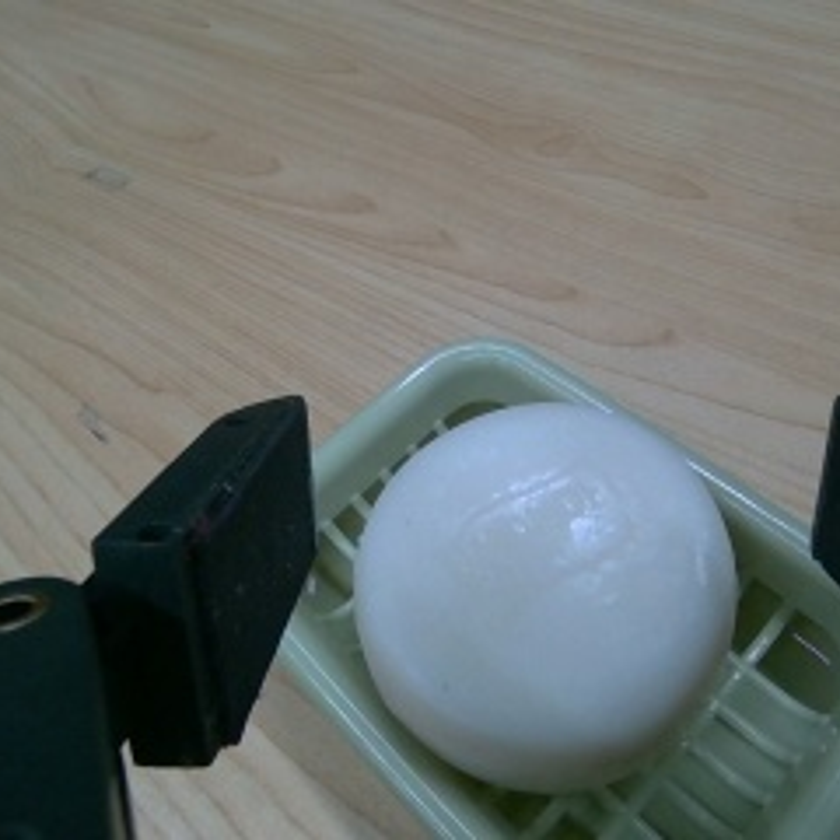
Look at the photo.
- Assuming x increases rightward, does the pale green slatted dish @ (x=775, y=764) have a larger x-coordinate than the image's centre pixel?
- yes
- Suppose the planner mirrors the frame horizontally. Which side, left or right, holds the white soap?
- left
- If the goal is to get the pale green slatted dish @ (x=775, y=764) farther from the photo's vertical midline, should I tap its right or left side?
- left
- If an object at the centre and the white soap were listed from left to right, would the white soap be listed before or after the centre object?
- after
